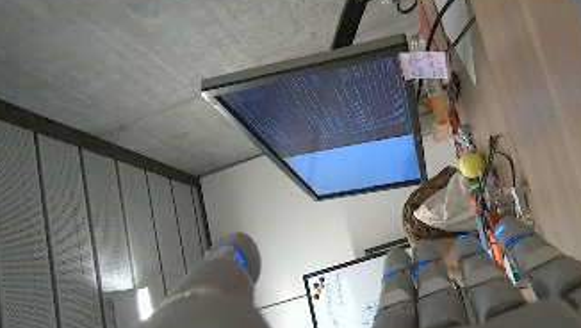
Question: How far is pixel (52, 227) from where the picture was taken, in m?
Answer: 1.752 metres

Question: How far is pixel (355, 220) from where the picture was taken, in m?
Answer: 2.405 metres

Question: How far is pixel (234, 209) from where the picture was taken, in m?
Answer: 2.681 metres

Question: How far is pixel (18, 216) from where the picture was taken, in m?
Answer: 1.655 metres

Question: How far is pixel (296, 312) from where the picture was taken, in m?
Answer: 2.335 metres

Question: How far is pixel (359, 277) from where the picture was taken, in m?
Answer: 2.028 metres

